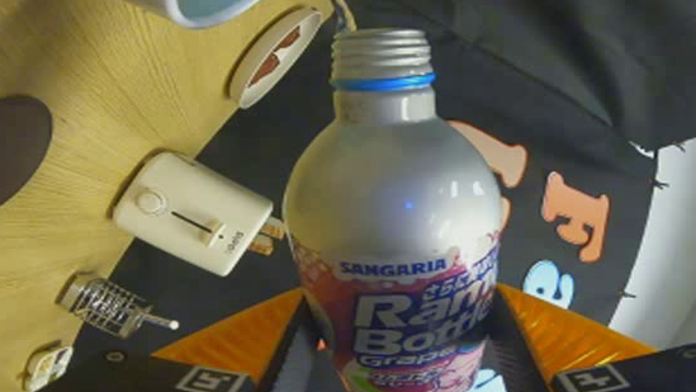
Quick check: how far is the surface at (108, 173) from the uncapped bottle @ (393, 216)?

16 inches

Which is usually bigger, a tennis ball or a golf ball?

A tennis ball

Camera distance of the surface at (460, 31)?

34 inches

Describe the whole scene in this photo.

A silver bottle with a colorful Sangaria label is close to the camera, between the orange and black fingers of a gripper. Behind it are a light wooden surface with a cream toy toaster and other small items, and a dark cloth with colored letter shapes on it.

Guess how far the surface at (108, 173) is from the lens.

15 inches

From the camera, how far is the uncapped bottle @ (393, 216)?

4 inches

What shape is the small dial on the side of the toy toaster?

Round

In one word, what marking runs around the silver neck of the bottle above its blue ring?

Threads

